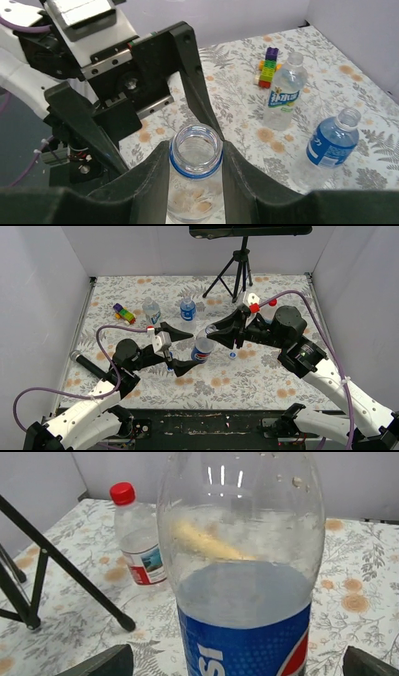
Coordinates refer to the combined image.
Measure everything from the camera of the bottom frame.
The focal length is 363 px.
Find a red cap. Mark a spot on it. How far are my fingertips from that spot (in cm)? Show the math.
Where the fingertips would meet: pixel (238, 654), depth ≈ 14.9 cm
Red cap: pixel (123, 493), depth ≈ 47.3 cm
Forward = object depth − fingertip depth = 47.3 − 14.9 = 32.4 cm
Right of the fingertips ≈ -15.4 cm
Down from the fingertips ≈ -17.2 cm
Straight-line distance = √(forward² + right² + down²) = √(32.4² + (-15.4)² + (-17.2)²) = 39.8 cm
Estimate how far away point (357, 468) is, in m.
0.686
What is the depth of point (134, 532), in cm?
51.0
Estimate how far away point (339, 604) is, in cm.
53.9
